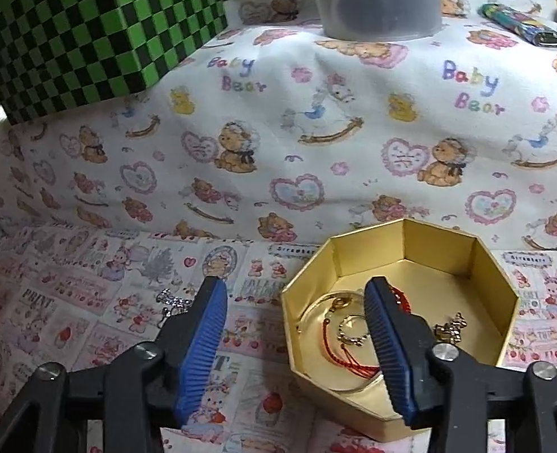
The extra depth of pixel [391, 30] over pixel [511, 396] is four inches.
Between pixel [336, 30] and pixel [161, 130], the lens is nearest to pixel [336, 30].
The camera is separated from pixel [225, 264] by ten inches.
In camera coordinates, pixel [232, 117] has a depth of eight inches.
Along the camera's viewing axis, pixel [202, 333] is four inches out.
